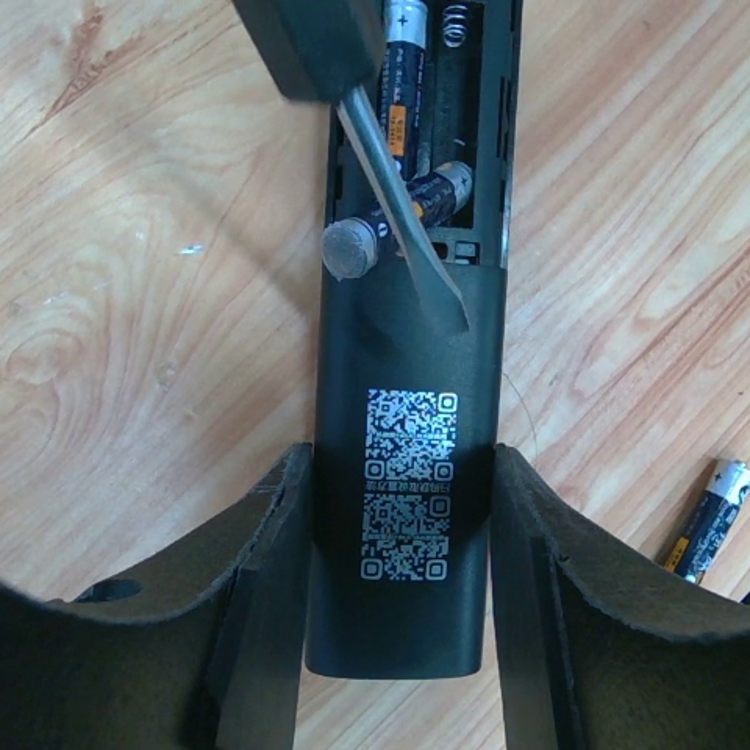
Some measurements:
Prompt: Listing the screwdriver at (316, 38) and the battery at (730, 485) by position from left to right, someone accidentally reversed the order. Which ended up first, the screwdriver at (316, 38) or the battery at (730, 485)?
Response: the battery

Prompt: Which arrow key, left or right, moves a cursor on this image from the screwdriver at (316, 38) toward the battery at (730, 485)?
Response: right

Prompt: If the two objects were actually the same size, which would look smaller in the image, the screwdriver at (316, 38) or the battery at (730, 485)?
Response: the battery

